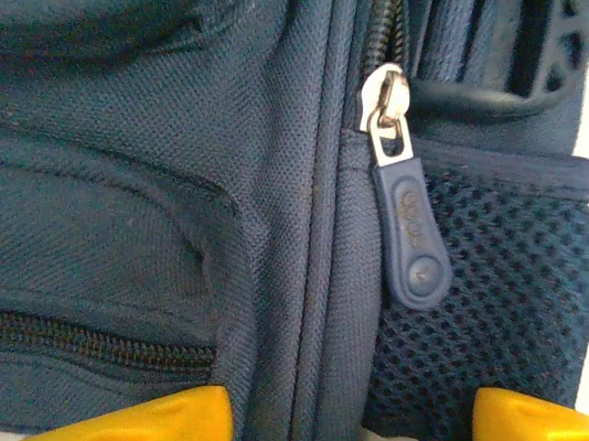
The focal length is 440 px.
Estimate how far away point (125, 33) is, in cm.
8.4
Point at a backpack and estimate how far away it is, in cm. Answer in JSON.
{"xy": [302, 197], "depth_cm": 8.8}
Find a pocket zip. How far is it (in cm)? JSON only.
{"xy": [417, 267], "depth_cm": 9.4}
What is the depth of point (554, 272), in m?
0.093
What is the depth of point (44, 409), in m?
0.103
